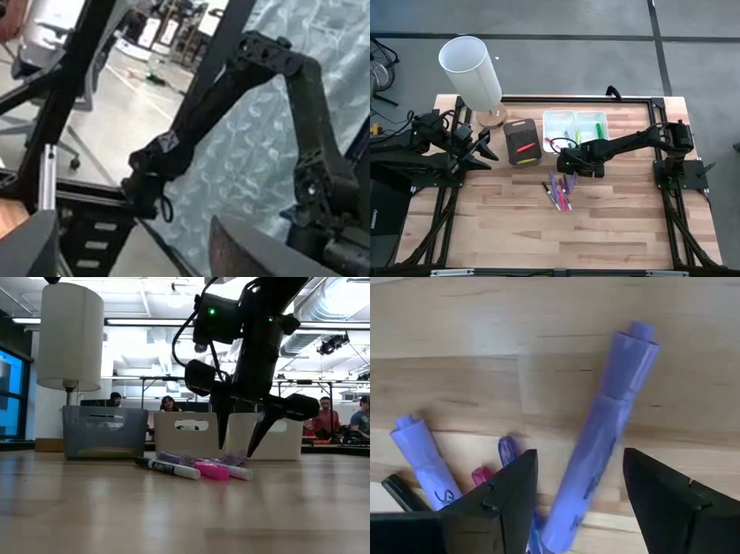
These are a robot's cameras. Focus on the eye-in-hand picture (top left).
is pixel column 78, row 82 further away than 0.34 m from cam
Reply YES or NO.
YES.
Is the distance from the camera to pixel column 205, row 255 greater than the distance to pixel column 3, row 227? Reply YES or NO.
YES.
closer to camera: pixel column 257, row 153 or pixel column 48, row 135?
Closer: pixel column 48, row 135
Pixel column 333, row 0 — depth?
Pixel column 333, row 0 sits about 2.37 m away.
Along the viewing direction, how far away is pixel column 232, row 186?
Its depth is about 2.57 m.
